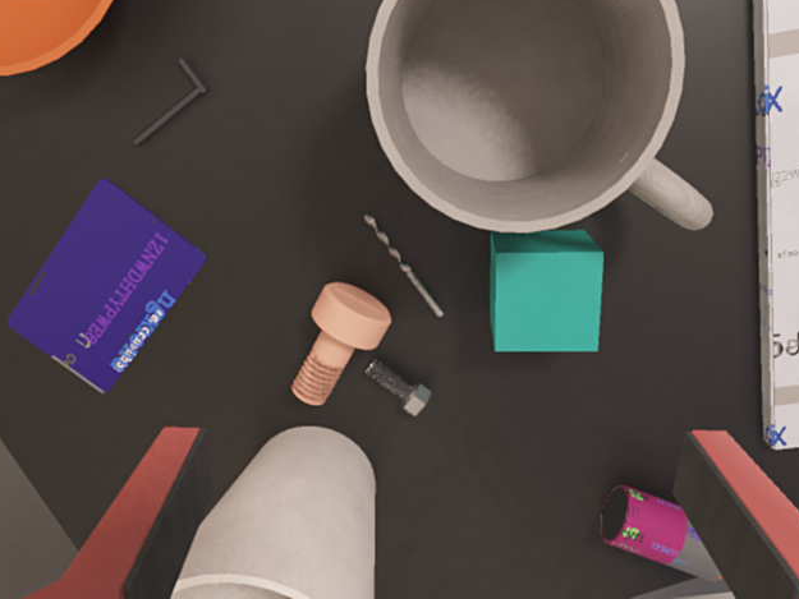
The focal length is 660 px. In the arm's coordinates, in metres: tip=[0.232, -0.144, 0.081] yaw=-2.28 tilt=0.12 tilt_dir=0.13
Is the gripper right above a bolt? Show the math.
Bolt: at (341, 332)
Spot straight below the gripper: (451, 253)
Offset right in the picture: about -0.042 m
Offset up in the picture: about -0.025 m
Picture right, in the arm's axes = (cos(yaw), sin(yaw)) = (cos(-2.28), sin(-2.28)) = (-0.651, -0.759)
Picture up, in the arm's axes = (-sin(yaw), cos(yaw)) = (0.759, -0.651)
Move = offset right * picture right + offset up * picture up = -0.042 * (-0.651, -0.759) + (-0.025) * (0.759, -0.651) = (0.008, 0.048) m
Target = tip + move = (0.232, -0.144) + (0.008, 0.048) = (0.240, -0.096) m
Distance to move = sqrt(0.008^2 + 0.048^2) = 0.049 m
Lined up (within 0.02 m)? 0.049 >= 0.02, so no
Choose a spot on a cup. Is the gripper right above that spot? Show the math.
Cup: at (289, 525)
Spot straight below the gripper: (451, 253)
Offset right in the picture: about -0.051 m
Offset up in the picture: about -0.076 m
Picture right, in the arm's axes = (cos(yaw), sin(yaw)) = (cos(-2.28), sin(-2.28)) = (-0.651, -0.759)
Picture up, in the arm's axes = (-sin(yaw), cos(yaw)) = (0.759, -0.651)
Move = offset right * picture right + offset up * picture up = -0.051 * (-0.651, -0.759) + (-0.076) * (0.759, -0.651) = (-0.024, 0.088) m
Target = tip + move = (0.232, -0.144) + (-0.024, 0.088) = (0.208, -0.056) m
Distance to move = sqrt((-0.024)^2 + 0.088^2) = 0.091 m
Lined up (within 0.02 m)? 0.091 >= 0.02, so no
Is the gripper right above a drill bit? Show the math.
Drill bit: at (405, 268)
Spot straight below the gripper: (451, 253)
Offset right in the picture: about -0.018 m
Offset up in the picture: about -0.006 m
Picture right, in the arm's axes = (cos(yaw), sin(yaw)) = (cos(-2.28), sin(-2.28)) = (-0.651, -0.759)
Picture up, in the arm's axes = (-sin(yaw), cos(yaw)) = (0.759, -0.651)
Move = offset right * picture right + offset up * picture up = -0.018 * (-0.651, -0.759) + (-0.006) * (0.759, -0.651) = (0.007, 0.018) m
Target = tip + move = (0.232, -0.144) + (0.007, 0.018) = (0.239, -0.126) m
Distance to move = sqrt(0.007^2 + 0.018^2) = 0.019 m
Lined up (within 0.02 m)? 0.019 < 0.02, so yes
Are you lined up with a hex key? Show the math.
Hex key: at (178, 106)
Spot straight below the gripper: (451, 253)
Offset right in the picture: about -0.110 m
Offset up in the picture: about 0.057 m
Picture right, in the arm's axes = (cos(yaw), sin(yaw)) = (cos(-2.28), sin(-2.28)) = (-0.651, -0.759)
Picture up, in the arm's axes = (-sin(yaw), cos(yaw)) = (0.759, -0.651)
Move = offset right * picture right + offset up * picture up = -0.110 * (-0.651, -0.759) + 0.057 * (0.759, -0.651) = (0.115, 0.046) m
Target = tip + move = (0.232, -0.144) + (0.115, 0.046) = (0.347, -0.098) m
Distance to move = sqrt(0.115^2 + 0.046^2) = 0.124 m
Lined up (within 0.02 m)? 0.124 >= 0.02, so no
